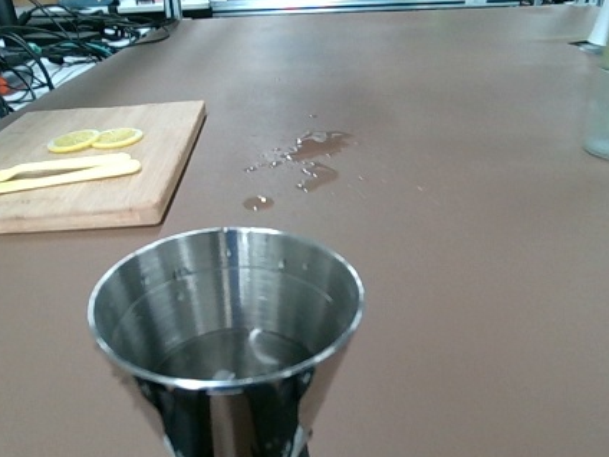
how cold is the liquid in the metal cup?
Can't tell its temperature from a photo.
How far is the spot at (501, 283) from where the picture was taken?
Depth: 370 mm.
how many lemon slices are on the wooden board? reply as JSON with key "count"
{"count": 2}
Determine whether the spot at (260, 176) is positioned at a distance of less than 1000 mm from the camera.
Yes.
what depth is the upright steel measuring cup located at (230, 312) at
I'd say 126 mm.
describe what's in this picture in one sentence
A shiny metal cup with clear liquid in it stands in the foreground on a brown table, with spilled liquid behind it and a wooden board holding lemon slices and a pale yellow utensil to the left.
